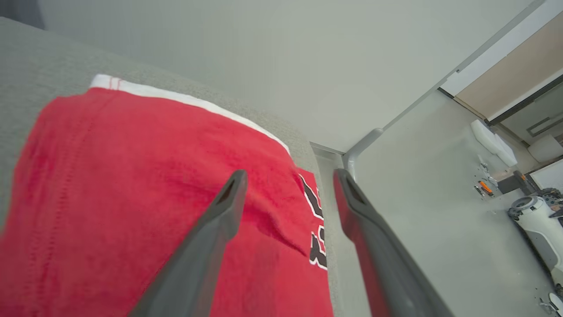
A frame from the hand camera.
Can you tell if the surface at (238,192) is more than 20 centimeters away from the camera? No.
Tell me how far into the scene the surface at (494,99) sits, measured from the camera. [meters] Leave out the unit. 2.258
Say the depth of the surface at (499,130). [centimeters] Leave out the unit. 250.0
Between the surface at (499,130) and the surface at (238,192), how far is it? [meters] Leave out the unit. 3.576
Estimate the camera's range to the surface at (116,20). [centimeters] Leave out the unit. 45.1
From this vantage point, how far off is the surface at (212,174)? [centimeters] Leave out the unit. 12.9
